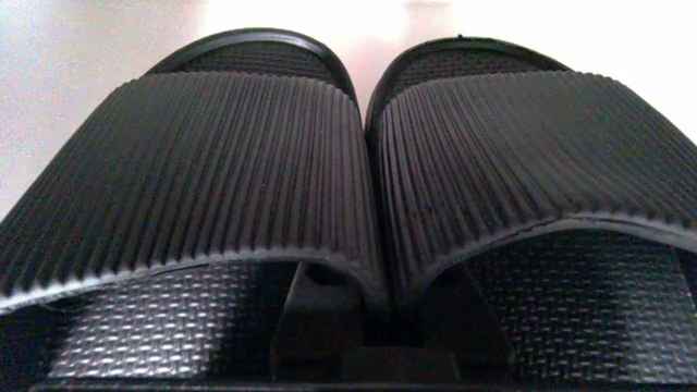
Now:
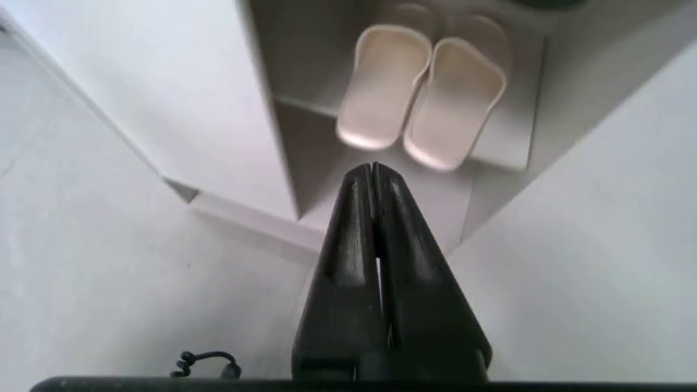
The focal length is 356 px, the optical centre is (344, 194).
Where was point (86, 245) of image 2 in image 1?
out of view
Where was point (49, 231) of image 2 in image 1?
out of view
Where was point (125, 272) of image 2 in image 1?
out of view
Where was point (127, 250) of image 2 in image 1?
out of view
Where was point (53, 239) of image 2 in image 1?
out of view
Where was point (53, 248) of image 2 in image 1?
out of view
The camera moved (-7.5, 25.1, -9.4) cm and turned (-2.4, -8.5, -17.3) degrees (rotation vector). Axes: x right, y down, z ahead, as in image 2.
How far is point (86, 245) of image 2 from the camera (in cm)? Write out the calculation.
Match in image 1: out of view, so can't triangulate
Estimated depth ~ 75.9 cm
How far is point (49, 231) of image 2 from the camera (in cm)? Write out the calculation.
Match in image 1: out of view, so can't triangulate
Estimated depth ~ 77.7 cm
